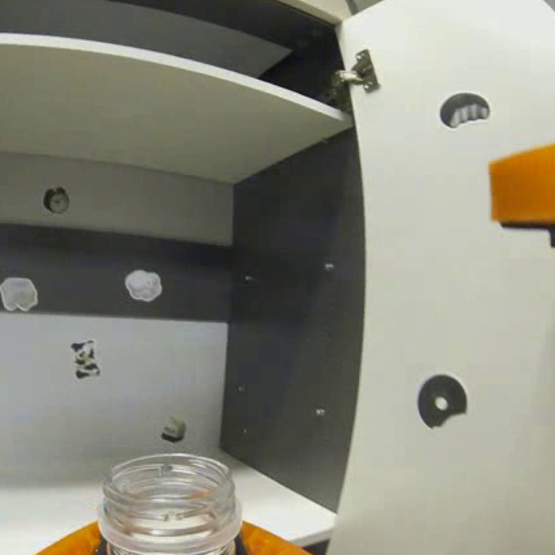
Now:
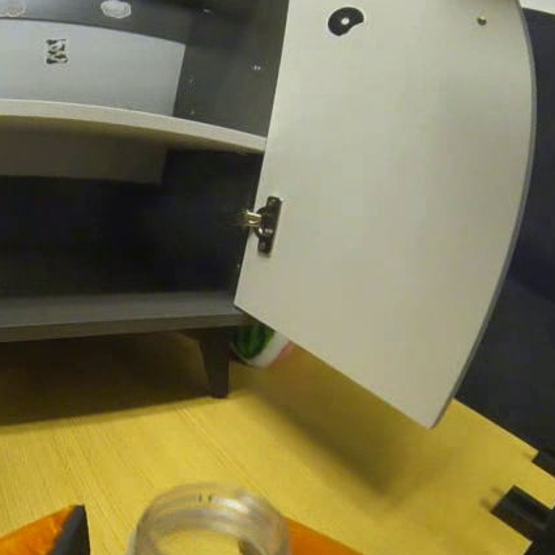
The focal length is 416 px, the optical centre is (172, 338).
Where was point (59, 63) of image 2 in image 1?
[90, 376]
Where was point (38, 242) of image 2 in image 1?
out of view
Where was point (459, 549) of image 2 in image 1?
out of view
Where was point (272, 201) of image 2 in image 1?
out of view
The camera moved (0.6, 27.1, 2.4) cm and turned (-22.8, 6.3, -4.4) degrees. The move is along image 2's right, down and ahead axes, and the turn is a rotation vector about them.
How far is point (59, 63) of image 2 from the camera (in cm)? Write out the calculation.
Match in image 1: (90, 376)
Lens distortion: too large to triangulate
Depth by eye ≈ 43.3 cm
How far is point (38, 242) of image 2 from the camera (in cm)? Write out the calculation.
Match in image 1: out of view, so can't triangulate
Depth by eye ≈ 51.7 cm
